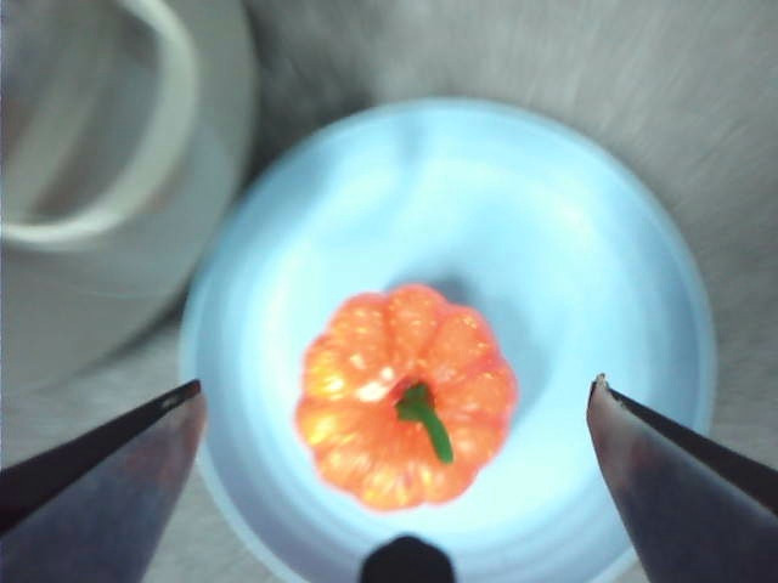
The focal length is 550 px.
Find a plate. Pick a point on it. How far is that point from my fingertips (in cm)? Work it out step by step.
Where the fingertips would meet: at (398, 395), depth ~ 13.4 cm
Plate: at (479, 201), depth ~ 23.3 cm
Forward = object depth - fingertip depth = 23.3 - 13.4 = 9.9 cm
Right of the fingertips ~ 3.4 cm
Down from the fingertips ~ -6.4 cm
Total distance = sqrt(forward**2 + right**2 + down**2) = sqrt(9.9**2 + 3.4**2 + (-6.4)**2) = 12.3 cm
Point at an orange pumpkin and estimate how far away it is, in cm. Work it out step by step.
Pixel: (406, 406)
Edges: (348, 491), (460, 306)
Span in pixels = sqrt((460 - 348)**2 + (491 - 306)**2) = 216 px
Physical span ~ 7.2 cm
Depth = focal length * physical span / span in pixels = 550 * 7.2 / 216 = 18.3 cm
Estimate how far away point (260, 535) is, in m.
0.214
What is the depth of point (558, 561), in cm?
21.0
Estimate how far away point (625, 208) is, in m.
0.211
